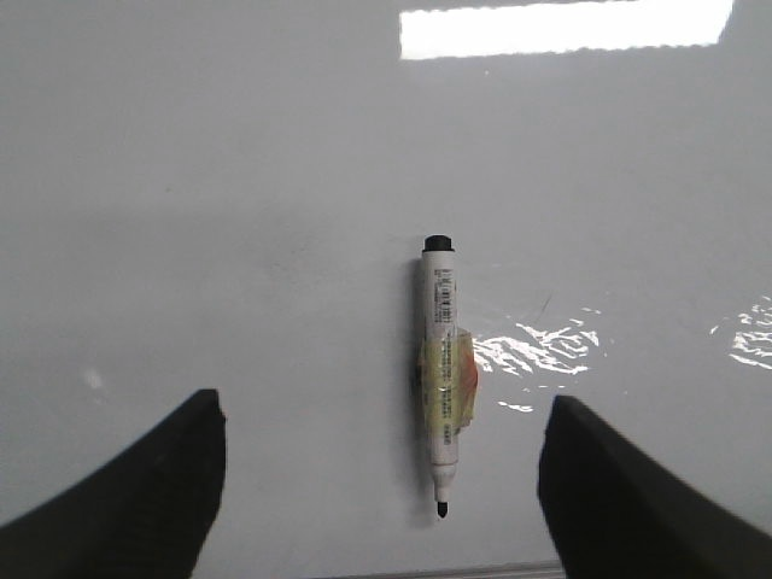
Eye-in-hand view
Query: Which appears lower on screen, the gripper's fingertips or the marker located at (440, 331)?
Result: the gripper's fingertips
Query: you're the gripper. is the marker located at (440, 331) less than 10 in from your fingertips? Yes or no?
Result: yes
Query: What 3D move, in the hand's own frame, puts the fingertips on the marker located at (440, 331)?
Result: right by 1.1 in, down by 2.0 in and forward by 5.7 in
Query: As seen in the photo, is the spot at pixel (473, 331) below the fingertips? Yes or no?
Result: no
